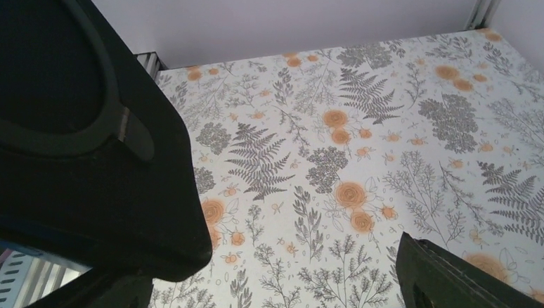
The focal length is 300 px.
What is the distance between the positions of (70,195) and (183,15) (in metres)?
0.636

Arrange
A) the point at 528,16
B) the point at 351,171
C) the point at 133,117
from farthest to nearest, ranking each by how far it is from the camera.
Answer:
the point at 528,16
the point at 351,171
the point at 133,117

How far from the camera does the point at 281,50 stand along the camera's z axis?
702 millimetres

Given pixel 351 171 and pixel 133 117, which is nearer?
pixel 133 117

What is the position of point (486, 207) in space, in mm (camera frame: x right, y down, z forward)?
(277, 68, 384)

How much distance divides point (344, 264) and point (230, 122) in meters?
0.295

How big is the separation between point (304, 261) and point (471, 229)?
0.210 meters

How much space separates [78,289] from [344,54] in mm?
623

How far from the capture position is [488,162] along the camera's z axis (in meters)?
0.424

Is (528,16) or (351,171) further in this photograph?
(528,16)

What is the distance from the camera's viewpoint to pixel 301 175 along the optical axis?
17.41 inches

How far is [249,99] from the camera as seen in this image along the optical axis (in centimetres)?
55.6

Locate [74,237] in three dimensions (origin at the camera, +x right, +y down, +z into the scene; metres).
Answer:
(-0.046, 0.019, 0.070)

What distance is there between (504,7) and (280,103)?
50.4 cm

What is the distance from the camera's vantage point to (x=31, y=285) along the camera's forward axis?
0.378m

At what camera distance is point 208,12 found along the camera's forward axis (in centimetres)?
61.9

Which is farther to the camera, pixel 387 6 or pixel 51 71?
pixel 387 6

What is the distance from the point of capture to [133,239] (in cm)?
8.4

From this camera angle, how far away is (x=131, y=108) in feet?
0.349

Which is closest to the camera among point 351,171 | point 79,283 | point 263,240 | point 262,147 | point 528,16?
point 79,283

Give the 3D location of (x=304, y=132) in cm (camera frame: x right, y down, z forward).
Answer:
(5.3, -3.5, 49.3)

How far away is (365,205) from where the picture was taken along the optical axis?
40.3 cm

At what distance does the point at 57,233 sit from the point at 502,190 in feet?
1.590
